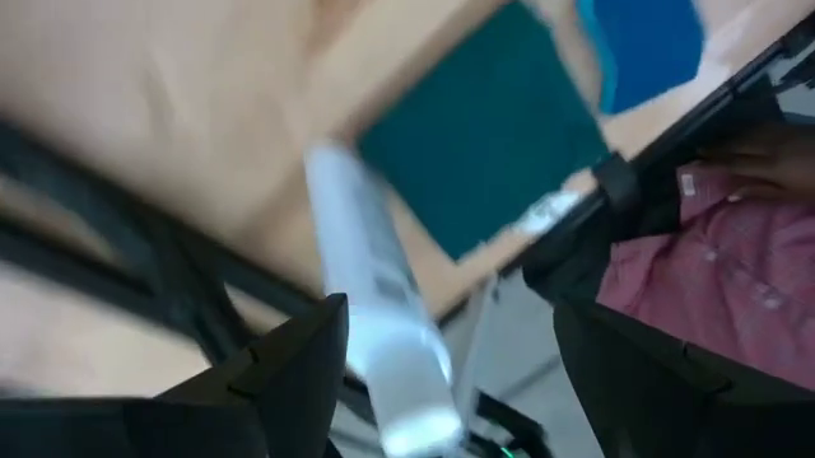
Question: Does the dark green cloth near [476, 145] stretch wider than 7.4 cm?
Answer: Yep

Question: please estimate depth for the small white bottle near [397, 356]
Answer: 15.3 cm

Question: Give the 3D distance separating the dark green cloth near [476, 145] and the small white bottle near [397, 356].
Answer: 16.4 cm

